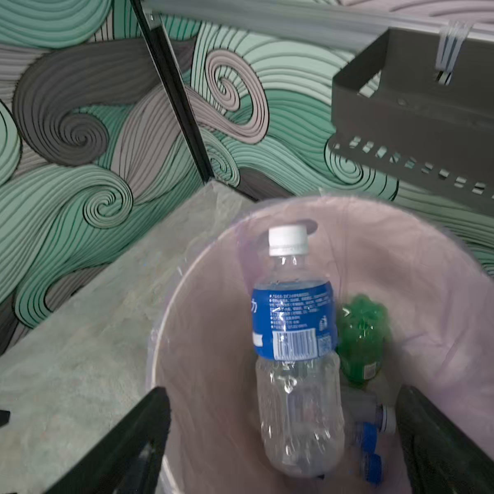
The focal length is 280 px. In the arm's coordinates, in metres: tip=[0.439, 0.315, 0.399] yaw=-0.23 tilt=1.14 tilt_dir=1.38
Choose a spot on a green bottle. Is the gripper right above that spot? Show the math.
Green bottle: pixel (360, 338)
Spot straight below the gripper: (301, 461)
Offset right in the picture ≈ 0.082 m
Offset up in the picture ≈ 0.107 m
Picture right, in the arm's axes = (cos(yaw), sin(yaw)) = (cos(-0.23), sin(-0.23)) = (0.974, -0.228)
Picture up, in the arm's axes = (-sin(yaw), cos(yaw)) = (0.228, 0.974)
Move = offset right × picture right + offset up × picture up = 0.082 × (0.974, -0.228) + 0.107 × (0.228, 0.974) = (0.104, 0.086) m
Goal = tip + move = (0.439, 0.315) + (0.104, 0.086) = (0.543, 0.401) m
Length of the move = √(0.104² + 0.086²) = 0.135 m
Lined up (within 0.02 m)? 0.135 ≥ 0.02, so no
